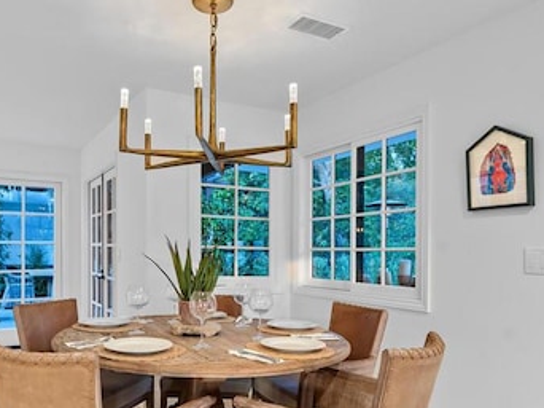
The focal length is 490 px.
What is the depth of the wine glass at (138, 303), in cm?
244.3
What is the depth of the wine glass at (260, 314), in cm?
230.3
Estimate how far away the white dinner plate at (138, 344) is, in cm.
187.0
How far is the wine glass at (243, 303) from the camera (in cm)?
251.6
